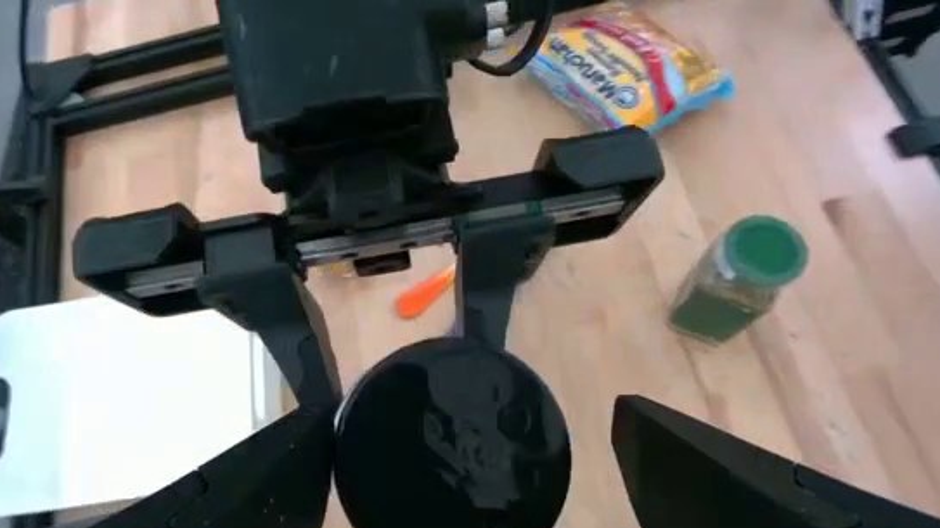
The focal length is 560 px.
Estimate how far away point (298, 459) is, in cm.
8.3
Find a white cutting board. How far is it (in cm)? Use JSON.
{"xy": [142, 390], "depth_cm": 37.5}
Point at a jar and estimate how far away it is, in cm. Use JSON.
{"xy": [753, 260], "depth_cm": 31.5}
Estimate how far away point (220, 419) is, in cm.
35.0
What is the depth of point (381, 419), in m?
0.10
